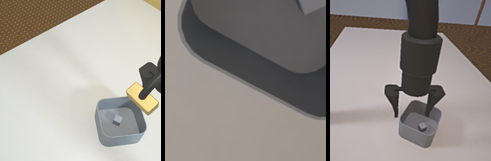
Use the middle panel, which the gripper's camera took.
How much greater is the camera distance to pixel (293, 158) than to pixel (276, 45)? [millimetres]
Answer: Just about 46 millimeters.
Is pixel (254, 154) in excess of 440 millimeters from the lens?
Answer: No
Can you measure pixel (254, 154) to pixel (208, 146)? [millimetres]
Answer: Just about 38 millimeters.
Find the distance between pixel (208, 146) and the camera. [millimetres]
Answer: It's roughly 284 millimeters from the lens.
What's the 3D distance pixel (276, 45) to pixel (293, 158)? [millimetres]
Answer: About 101 millimeters, straight-line.
